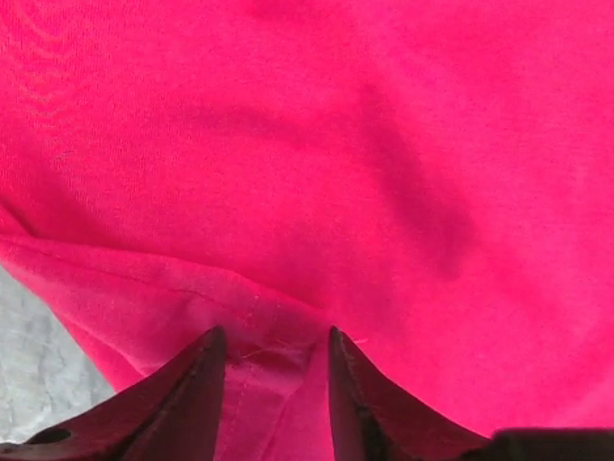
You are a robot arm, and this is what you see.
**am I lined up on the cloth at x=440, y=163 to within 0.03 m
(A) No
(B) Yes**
(A)

